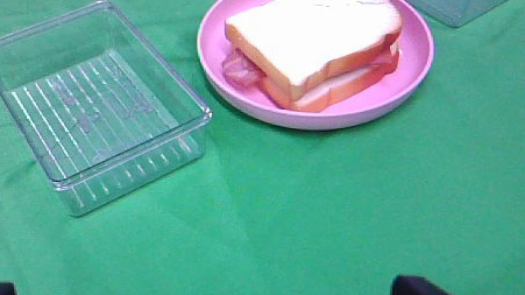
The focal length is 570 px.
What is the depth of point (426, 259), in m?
0.406
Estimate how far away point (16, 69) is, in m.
0.541
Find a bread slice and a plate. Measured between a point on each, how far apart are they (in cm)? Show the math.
Bread slice: at (318, 33), depth ~ 49.5 cm
Plate: at (375, 100), depth ~ 50.2 cm
Difference across the image ~ 7.7 cm
Depth difference = 50.2 - 49.5 = 0.7 cm
Straight-line distance = sqrt(difference across the image**2 + depth difference**2) = sqrt(7.7**2 + 0.7**2) = 7.7 cm
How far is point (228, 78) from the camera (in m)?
0.516
